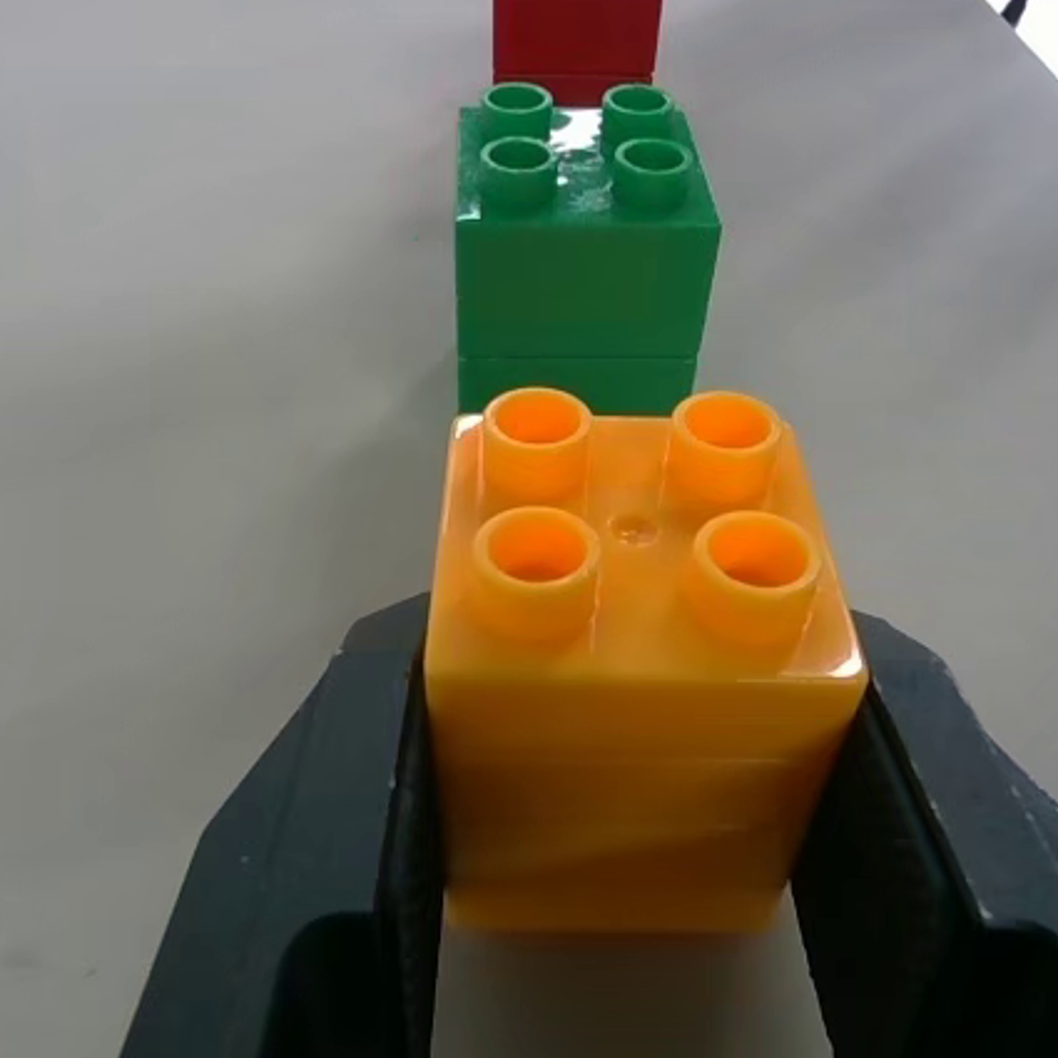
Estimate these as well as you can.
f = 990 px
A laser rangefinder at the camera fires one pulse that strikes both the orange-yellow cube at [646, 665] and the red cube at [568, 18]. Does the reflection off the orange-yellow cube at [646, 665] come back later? no
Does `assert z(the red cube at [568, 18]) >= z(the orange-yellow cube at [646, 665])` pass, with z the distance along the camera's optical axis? yes
